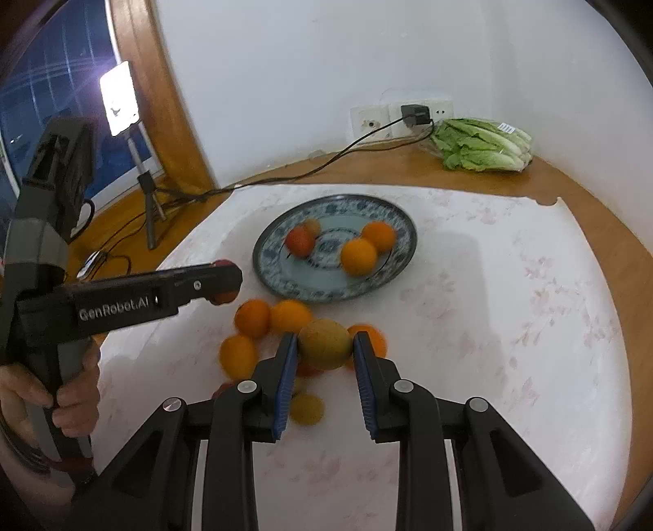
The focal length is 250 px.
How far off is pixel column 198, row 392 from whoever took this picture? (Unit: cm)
Approx. 18.2 centimeters.

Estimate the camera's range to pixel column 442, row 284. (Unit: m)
Approx. 0.215 meters.

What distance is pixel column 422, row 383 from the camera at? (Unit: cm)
Approx. 15.9 centimeters.

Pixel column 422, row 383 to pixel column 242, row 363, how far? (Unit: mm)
Approx. 134 millimeters.

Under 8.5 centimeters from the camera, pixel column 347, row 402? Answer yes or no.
No.

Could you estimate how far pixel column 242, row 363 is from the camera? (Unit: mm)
Approx. 174 millimeters.

